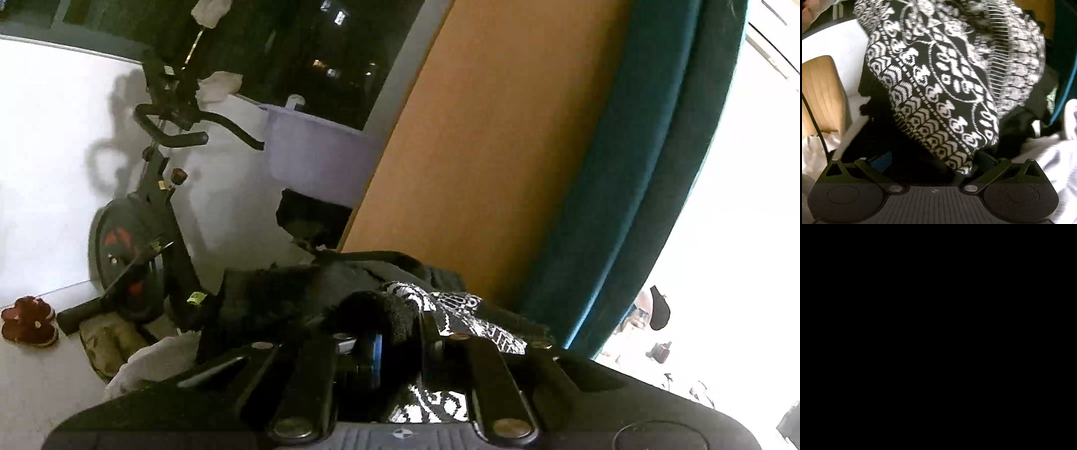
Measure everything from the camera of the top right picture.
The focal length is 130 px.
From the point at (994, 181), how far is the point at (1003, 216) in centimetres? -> About 2.9 cm
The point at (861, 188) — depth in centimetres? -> About 5.0 cm
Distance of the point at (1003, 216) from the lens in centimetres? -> About 3.5 cm
